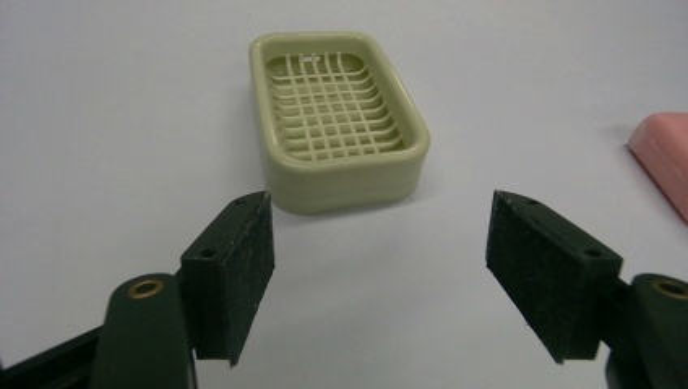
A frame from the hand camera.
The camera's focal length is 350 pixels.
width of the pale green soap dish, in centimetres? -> 8.4
